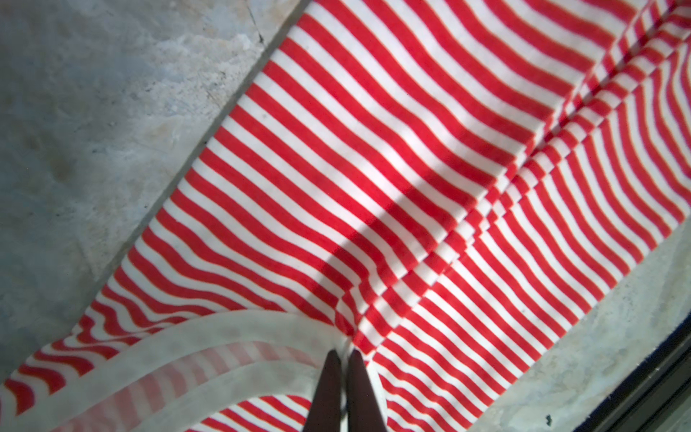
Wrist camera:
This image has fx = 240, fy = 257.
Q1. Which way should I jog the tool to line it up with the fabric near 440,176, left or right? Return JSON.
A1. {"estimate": "right"}

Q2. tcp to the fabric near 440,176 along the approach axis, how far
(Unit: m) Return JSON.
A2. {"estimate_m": 0.036}

